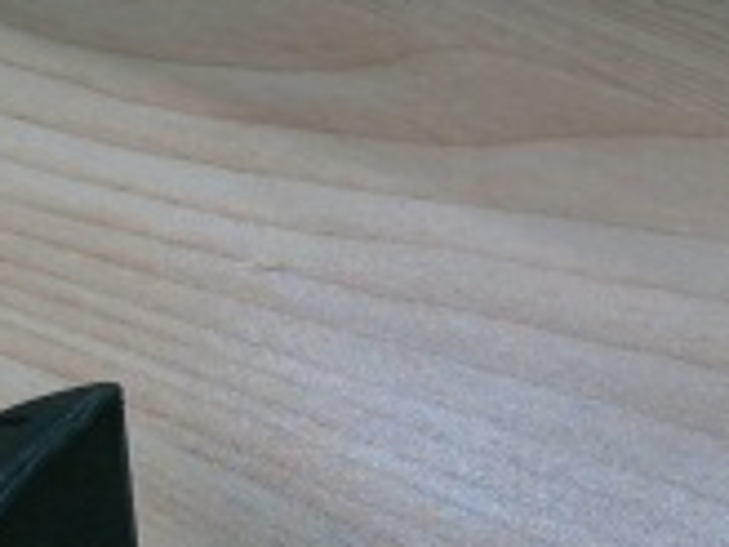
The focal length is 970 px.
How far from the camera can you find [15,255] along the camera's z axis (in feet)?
0.508

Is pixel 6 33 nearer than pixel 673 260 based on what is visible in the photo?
No

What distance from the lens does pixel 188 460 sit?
0.413ft

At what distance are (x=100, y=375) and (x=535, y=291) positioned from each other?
0.202 feet

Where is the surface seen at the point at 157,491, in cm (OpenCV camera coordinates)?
(-2.6, 2.8, 12.4)

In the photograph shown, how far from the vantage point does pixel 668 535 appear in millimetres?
108

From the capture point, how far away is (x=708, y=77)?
156 millimetres

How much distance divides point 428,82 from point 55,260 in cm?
6.6

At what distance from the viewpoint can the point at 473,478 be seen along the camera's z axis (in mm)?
118

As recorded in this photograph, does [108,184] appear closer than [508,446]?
No

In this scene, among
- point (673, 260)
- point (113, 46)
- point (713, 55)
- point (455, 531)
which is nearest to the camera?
point (455, 531)

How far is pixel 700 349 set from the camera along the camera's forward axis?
0.407 ft

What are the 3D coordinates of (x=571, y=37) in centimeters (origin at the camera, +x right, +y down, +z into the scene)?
(3.6, -4.0, 16.8)

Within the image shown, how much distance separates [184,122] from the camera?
169 millimetres

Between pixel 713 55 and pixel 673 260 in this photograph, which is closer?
pixel 673 260

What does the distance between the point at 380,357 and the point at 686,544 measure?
4.7cm

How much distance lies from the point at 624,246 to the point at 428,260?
0.028 m

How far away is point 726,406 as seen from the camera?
0.118 m

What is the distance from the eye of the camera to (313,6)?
18.4cm

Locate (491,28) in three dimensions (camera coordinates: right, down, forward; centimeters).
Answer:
(2.3, -4.3, 17.3)

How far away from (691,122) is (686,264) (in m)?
0.029

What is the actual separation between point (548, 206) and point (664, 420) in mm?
40

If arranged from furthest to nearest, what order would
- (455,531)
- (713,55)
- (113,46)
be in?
(113,46)
(713,55)
(455,531)
